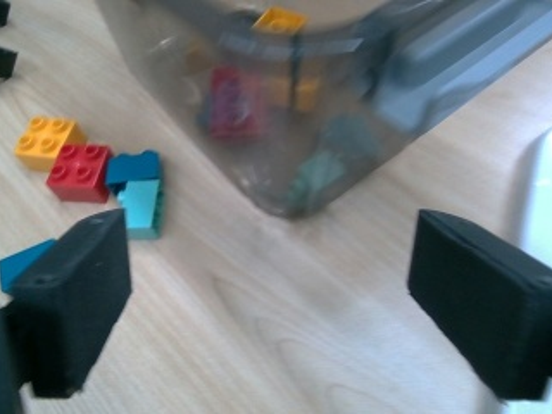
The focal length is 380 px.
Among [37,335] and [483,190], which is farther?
[483,190]

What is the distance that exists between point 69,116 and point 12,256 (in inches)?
4.68

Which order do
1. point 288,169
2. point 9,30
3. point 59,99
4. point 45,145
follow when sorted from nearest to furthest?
1. point 288,169
2. point 45,145
3. point 59,99
4. point 9,30

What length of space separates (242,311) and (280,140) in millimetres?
95

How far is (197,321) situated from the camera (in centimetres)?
18.6

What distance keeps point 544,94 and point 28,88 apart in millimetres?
374

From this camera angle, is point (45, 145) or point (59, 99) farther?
point (59, 99)

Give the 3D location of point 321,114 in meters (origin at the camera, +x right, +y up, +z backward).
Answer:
(0.014, 0.030, -0.124)

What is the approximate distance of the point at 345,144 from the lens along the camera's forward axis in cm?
15.9

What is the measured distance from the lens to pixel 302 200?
195 mm

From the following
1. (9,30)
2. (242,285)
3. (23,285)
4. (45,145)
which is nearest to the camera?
(23,285)

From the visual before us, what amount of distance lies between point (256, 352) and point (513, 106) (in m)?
0.23

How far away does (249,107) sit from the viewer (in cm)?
12.7

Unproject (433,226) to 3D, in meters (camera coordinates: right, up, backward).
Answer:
(0.037, -0.005, -0.091)

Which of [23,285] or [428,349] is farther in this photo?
[428,349]

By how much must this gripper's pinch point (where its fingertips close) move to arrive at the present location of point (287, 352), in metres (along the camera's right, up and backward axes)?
(0.008, -0.061, -0.067)

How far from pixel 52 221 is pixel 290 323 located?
154 millimetres

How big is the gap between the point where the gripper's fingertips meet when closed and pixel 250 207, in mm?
109

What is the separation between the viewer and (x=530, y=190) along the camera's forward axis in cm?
21.6

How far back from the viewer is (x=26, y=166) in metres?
0.24

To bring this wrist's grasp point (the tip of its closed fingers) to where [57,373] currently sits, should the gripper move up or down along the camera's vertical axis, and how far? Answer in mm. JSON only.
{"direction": "down", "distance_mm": 21}

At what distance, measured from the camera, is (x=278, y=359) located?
17.8 cm

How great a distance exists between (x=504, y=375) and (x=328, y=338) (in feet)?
0.38

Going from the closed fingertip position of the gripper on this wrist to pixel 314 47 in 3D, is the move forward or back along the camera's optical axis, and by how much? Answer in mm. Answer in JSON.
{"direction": "back", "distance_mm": 17}

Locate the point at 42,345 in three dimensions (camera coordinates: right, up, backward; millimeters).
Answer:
(-41, -24, -61)

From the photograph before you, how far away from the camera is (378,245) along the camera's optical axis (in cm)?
20.9

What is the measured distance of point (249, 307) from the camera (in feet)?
0.62
